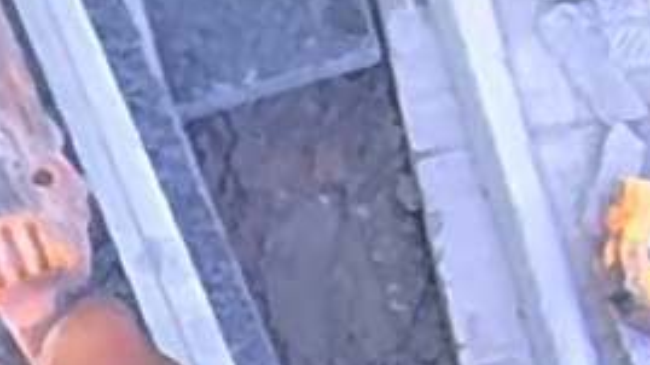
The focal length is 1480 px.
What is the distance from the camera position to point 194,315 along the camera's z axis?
561mm

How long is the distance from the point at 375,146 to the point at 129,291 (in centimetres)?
12.7

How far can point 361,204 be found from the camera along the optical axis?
62.0 centimetres

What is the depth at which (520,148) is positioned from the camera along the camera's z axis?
2.005ft

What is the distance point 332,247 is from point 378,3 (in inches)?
4.12

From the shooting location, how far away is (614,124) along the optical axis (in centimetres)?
61.0

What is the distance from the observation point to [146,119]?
22.92 inches

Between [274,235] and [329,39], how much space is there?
0.085m

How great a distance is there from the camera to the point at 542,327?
591mm

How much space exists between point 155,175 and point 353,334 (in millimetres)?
107

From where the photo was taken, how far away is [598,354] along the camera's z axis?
59.4 centimetres

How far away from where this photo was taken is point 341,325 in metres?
0.614

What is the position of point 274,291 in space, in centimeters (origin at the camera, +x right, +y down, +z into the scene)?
(-2.1, 4.6, 62.1)

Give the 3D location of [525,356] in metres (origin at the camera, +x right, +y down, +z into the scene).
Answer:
(0.081, 0.070, 0.590)

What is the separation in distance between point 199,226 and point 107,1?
0.325ft

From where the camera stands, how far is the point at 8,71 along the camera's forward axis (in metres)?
0.515

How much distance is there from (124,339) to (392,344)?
0.166 m

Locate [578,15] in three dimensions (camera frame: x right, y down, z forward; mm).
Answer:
(107, -70, 628)

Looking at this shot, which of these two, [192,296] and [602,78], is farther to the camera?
[602,78]
